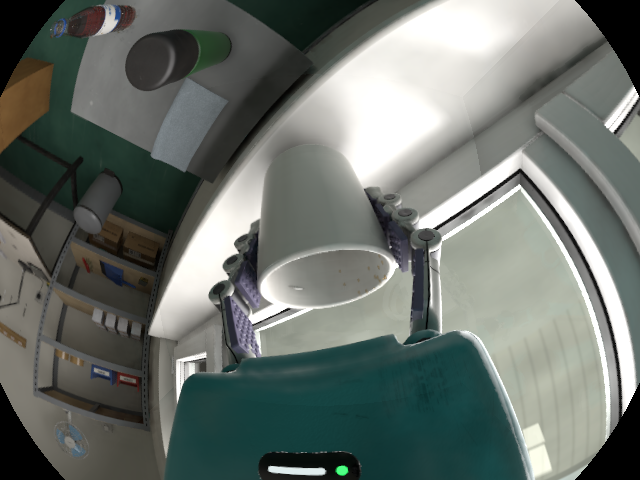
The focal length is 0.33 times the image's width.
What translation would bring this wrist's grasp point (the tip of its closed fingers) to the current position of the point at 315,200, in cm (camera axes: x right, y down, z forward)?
(-0.1, -0.9, -4.6)

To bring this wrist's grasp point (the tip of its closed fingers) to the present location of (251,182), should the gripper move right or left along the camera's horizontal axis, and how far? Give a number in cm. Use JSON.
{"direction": "left", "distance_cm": 6.3}

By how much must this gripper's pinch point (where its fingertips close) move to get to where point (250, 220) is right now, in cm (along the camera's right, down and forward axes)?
(-7.6, -1.1, 7.9)

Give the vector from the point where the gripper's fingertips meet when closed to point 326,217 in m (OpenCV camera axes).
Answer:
(0.005, 0.001, -0.053)

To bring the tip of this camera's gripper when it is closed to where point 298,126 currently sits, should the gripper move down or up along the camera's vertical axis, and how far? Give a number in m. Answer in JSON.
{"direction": "up", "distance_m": 0.079}

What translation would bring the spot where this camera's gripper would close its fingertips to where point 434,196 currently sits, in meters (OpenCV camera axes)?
(0.115, -0.032, 0.036)

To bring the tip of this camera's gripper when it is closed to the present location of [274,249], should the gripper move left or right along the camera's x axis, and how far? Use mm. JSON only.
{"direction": "left", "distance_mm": 19}

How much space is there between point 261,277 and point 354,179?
0.271ft

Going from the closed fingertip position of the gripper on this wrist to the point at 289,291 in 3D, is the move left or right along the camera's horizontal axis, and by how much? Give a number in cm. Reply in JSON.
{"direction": "left", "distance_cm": 2.0}

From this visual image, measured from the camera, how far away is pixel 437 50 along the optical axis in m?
0.099

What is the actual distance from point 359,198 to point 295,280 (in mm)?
76

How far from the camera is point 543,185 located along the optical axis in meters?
0.113

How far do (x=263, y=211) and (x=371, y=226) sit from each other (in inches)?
2.56

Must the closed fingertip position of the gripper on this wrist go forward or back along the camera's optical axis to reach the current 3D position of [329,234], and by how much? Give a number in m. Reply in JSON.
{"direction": "back", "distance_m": 0.059}

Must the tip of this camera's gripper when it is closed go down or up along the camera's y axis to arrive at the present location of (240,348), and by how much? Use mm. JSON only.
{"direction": "down", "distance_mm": 52}

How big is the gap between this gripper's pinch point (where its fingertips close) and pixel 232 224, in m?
0.126

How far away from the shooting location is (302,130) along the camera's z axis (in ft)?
0.507

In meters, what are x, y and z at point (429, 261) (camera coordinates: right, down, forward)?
(0.043, 0.008, 0.075)

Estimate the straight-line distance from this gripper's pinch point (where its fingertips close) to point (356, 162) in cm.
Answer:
8.1

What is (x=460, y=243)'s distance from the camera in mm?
1567
